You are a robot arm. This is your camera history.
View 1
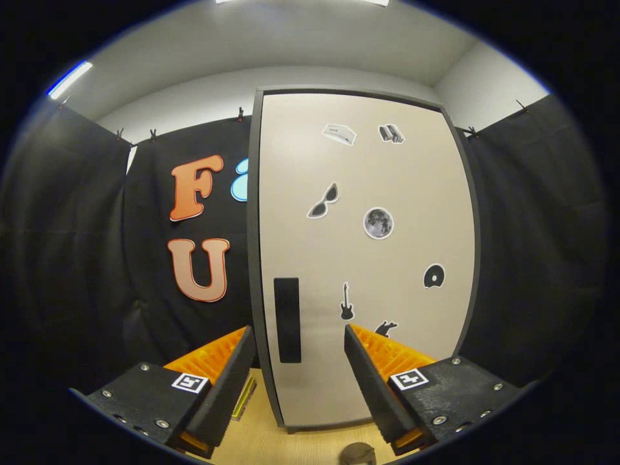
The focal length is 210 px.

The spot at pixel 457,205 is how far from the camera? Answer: 29.3cm.
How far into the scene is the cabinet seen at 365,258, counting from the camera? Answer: 29.4cm.
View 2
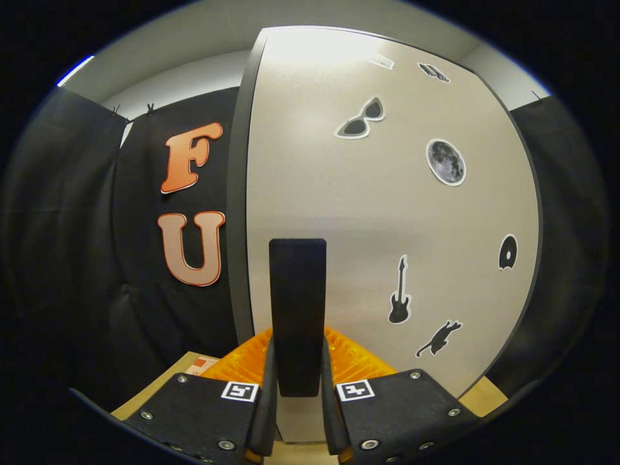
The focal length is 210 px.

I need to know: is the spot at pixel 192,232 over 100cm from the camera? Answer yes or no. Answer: No.
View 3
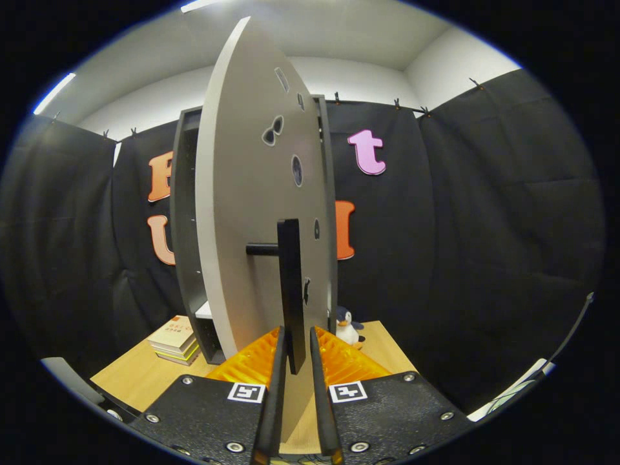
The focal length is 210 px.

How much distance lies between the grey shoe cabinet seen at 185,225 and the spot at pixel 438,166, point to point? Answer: 118.6cm.
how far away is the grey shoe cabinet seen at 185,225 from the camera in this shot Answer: 45.9cm.
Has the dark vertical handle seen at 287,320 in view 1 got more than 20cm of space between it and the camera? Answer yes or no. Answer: Yes.
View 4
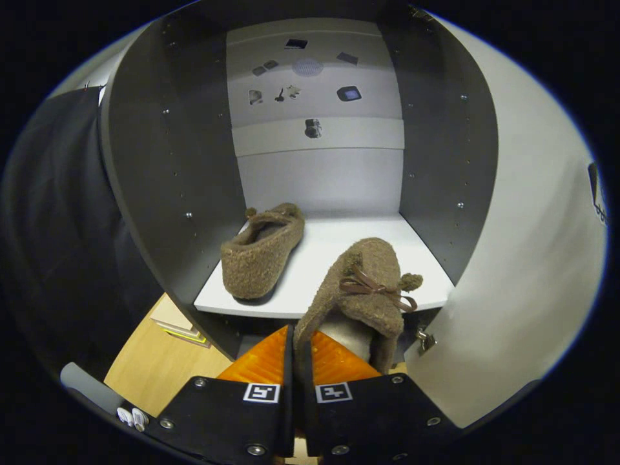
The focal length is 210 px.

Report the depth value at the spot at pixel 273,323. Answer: 39.4cm.
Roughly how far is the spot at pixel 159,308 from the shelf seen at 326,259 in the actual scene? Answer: 49.2cm.
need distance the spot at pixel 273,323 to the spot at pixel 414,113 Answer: 53.9cm.
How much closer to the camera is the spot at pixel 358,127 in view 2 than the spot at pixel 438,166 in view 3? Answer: 79.1cm.
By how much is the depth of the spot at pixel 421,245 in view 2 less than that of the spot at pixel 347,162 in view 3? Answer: 78.7cm.
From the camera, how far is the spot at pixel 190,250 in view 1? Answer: 82.8cm.
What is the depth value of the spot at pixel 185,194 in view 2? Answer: 73.1cm.
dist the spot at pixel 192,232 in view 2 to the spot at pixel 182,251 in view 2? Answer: 9.8cm.
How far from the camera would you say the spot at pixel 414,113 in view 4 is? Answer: 28.1cm.
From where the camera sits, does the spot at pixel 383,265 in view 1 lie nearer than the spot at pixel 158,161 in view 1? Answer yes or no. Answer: Yes.
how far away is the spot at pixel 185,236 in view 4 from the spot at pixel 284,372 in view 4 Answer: 22.6cm.
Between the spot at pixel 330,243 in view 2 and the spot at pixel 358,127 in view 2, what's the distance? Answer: 11.5cm.
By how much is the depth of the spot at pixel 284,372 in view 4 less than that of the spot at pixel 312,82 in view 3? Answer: 92.1cm.
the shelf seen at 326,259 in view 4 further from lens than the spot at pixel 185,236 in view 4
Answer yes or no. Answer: Yes.
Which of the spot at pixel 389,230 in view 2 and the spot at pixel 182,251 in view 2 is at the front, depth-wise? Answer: The spot at pixel 389,230 in view 2.
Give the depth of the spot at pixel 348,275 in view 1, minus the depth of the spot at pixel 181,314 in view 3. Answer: -58.0cm.
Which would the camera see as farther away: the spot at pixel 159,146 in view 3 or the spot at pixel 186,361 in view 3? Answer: The spot at pixel 159,146 in view 3.
